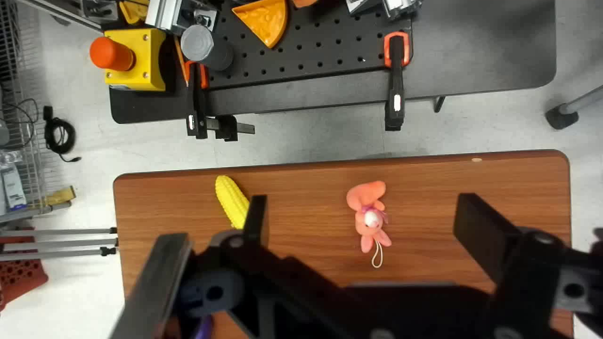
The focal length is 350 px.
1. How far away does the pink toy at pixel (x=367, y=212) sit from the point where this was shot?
40.8 centimetres, roughly.
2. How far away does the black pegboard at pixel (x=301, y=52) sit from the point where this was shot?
45.0 centimetres, roughly.
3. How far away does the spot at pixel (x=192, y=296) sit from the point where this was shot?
10.9 centimetres, roughly.
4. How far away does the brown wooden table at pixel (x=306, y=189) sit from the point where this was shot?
45.3 centimetres, roughly.
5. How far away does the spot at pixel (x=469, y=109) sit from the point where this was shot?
112.6 centimetres, roughly.
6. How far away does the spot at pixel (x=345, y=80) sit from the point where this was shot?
45.2 centimetres, roughly.
